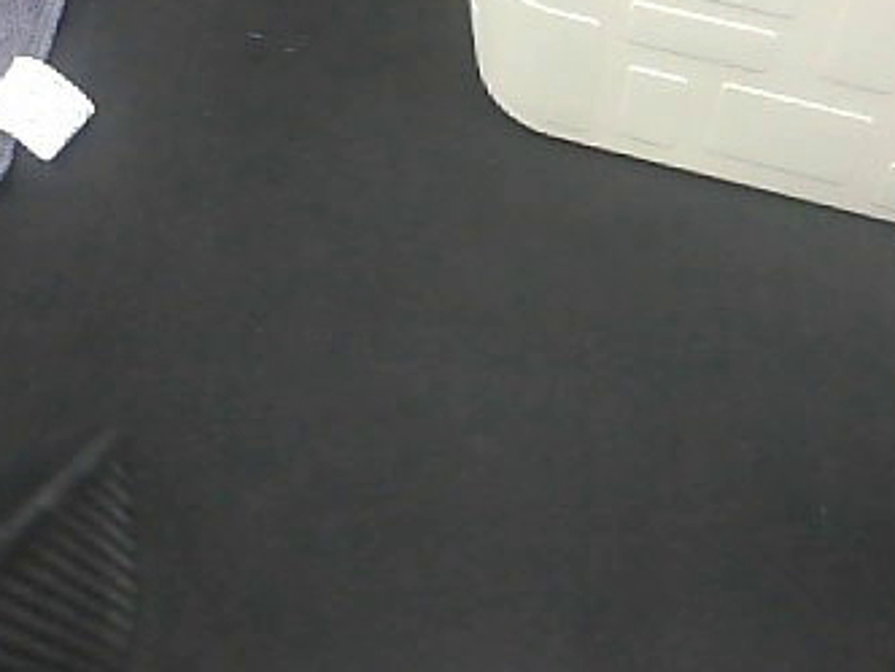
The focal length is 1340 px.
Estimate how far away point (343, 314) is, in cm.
35.6
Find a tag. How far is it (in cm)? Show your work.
Position in the image: (36, 103)
Edge pixels: (17, 139), (61, 75)
Apparent span = sqrt((61 - 17)**2 + (139 - 75)**2) = 78 px
True span ~ 2.3 cm
Distance from the camera = focal length * true span / apparent span = 1340 * 2.3 / 78 = 39.5 cm
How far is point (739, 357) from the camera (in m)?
0.355
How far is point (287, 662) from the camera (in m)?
0.307
